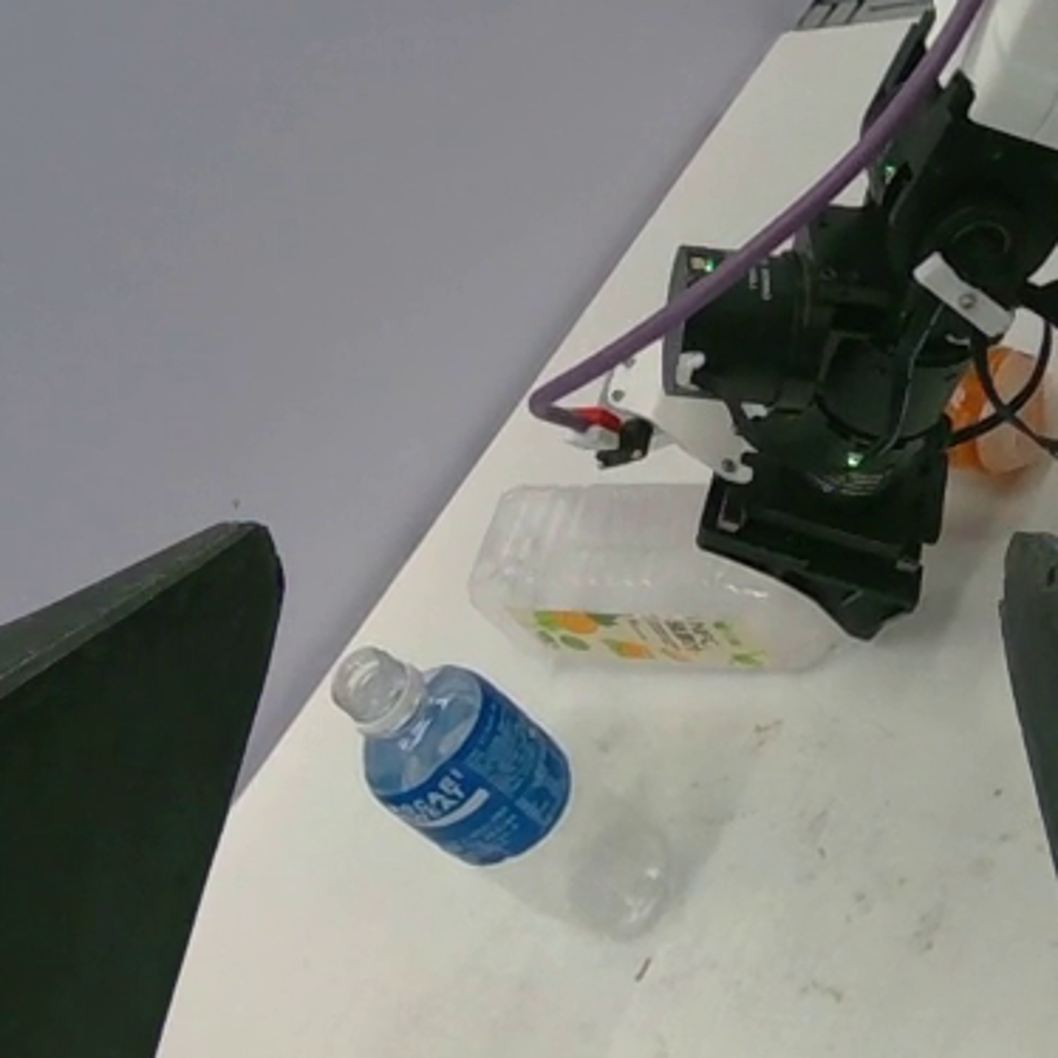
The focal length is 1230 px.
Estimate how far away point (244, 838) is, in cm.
77.3
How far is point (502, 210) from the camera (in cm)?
90.1
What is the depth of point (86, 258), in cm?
69.9
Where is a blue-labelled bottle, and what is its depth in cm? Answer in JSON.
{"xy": [471, 779], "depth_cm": 49.3}
